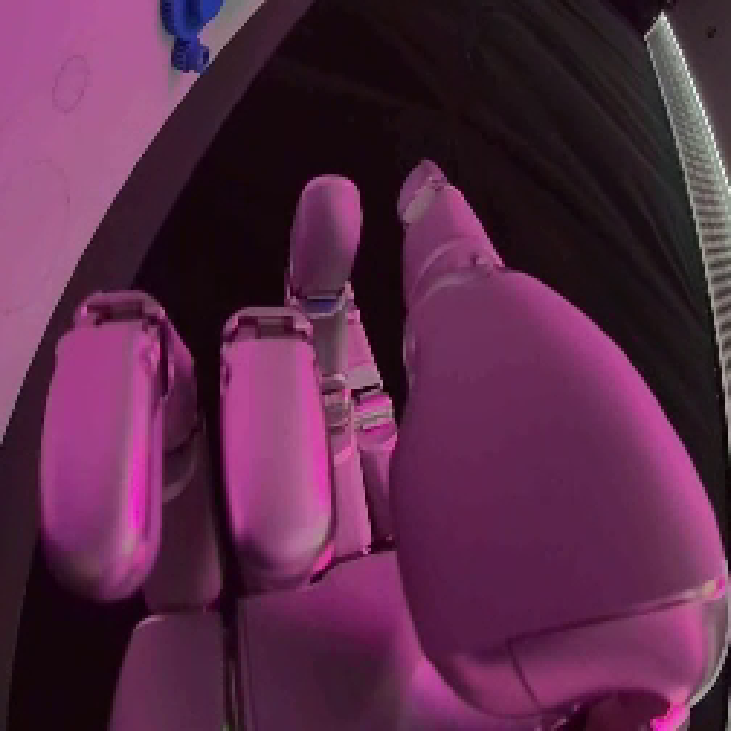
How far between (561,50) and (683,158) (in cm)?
118.2

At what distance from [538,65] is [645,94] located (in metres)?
1.22

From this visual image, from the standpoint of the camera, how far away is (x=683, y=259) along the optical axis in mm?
1331

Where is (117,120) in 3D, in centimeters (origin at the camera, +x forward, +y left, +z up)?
(19.0, 15.1, 10.9)

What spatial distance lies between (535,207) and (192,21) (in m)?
0.89

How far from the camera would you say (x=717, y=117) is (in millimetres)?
1375

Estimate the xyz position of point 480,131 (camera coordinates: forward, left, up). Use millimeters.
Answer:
(843, -268, 454)

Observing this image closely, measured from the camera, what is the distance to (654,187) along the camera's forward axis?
133.4cm

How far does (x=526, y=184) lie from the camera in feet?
2.92

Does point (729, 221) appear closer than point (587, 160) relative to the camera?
No

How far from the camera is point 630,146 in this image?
1.31 meters

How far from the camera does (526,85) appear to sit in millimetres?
1001

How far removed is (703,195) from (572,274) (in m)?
1.51

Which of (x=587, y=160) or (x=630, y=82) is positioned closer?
(x=587, y=160)

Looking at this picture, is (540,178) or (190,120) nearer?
(190,120)

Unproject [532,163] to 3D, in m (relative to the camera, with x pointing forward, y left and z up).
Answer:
(0.923, -0.441, 0.436)

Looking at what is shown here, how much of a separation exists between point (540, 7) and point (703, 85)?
1.29 meters

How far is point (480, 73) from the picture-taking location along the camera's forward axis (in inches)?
35.49

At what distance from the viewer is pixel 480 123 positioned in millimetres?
850

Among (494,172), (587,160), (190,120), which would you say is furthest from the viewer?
(587,160)

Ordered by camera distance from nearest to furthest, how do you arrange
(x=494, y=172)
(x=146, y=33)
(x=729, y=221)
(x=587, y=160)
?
(x=146, y=33) < (x=494, y=172) < (x=587, y=160) < (x=729, y=221)

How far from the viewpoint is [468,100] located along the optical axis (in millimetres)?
849

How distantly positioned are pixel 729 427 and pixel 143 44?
2.06 m
